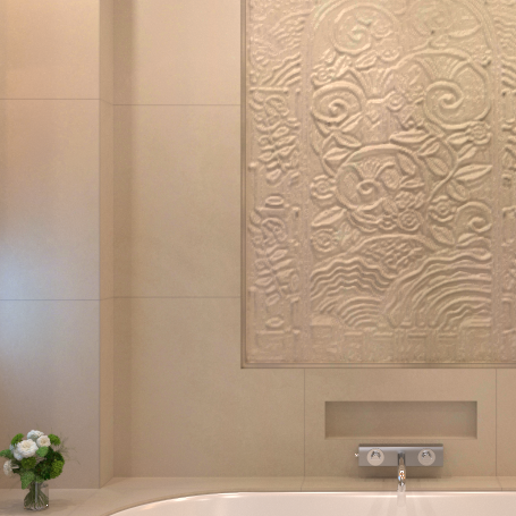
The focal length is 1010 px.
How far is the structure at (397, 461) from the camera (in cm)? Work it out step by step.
Edge pixels: (358, 464), (442, 463)
Physical size ≈ 27.2 cm
Size in pixels = sqrt((442 - 358)^2 + (464 - 463)^2) = 84 px
Depth = focal length * physical size / size in pixels = 1010 * 27.2 / 84 = 327.0 cm
